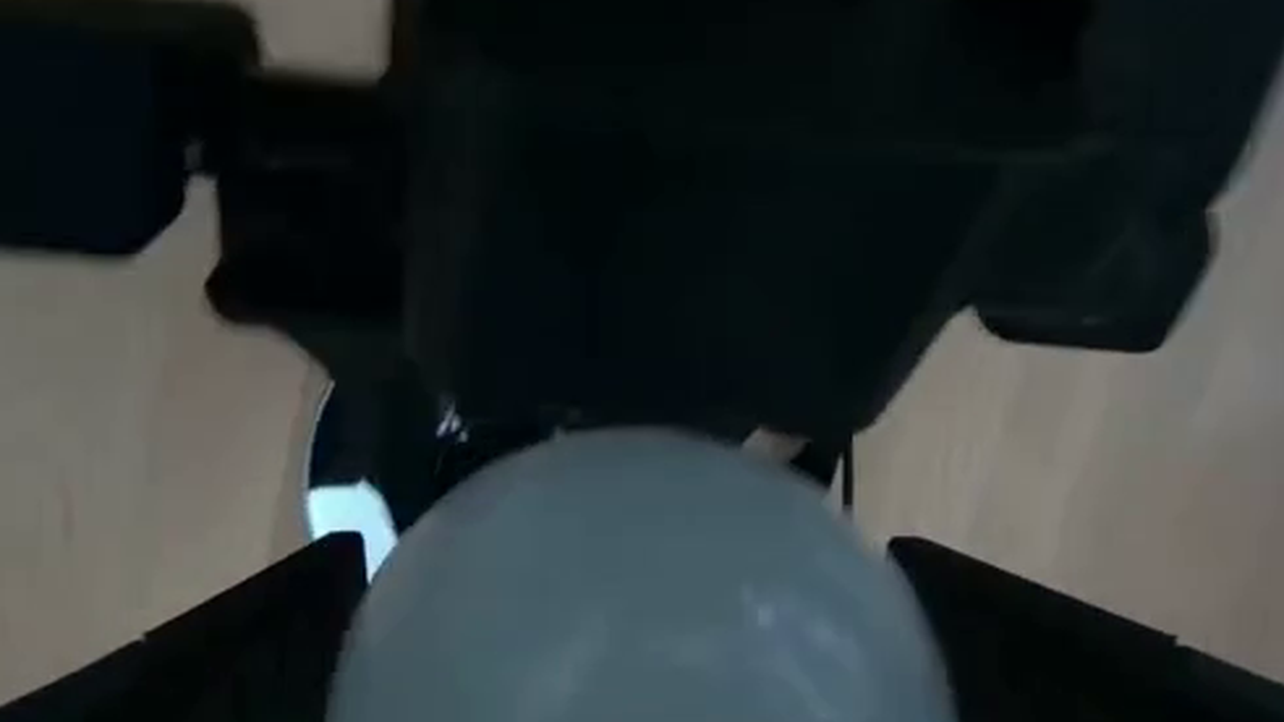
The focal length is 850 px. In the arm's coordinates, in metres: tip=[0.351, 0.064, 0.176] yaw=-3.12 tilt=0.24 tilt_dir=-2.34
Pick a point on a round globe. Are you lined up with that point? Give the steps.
Round globe: at (647, 647)
Spot straight below the gripper: (628, 561)
Offset right in the picture: about -0.007 m (measured parallel to the ground, though from here the point appears right of the landing spot)
Offset up in the picture: about 0.005 m (measured parallel to the ground, though from here the point appears below the landing spot)
Picture right, in the arm's axes = (cos(yaw), sin(yaw)) = (cos(-3.12), sin(-3.12)) = (-1.000, -0.022)
Picture up, in the arm's axes = (-sin(yaw), cos(yaw)) = (0.022, -1.000)
Move = offset right * picture right + offset up * picture up = -0.007 * (-1.000, -0.022) + 0.005 * (0.022, -1.000) = (0.007, -0.005) m
New position = tip + move = (0.351, 0.064) + (0.007, -0.005) = (0.358, 0.059) m
Distance to move = sqrt(0.007^2 + (-0.005)^2) = 0.009 m
Lined up (within 0.02 m)? 0.009 < 0.02, so yes
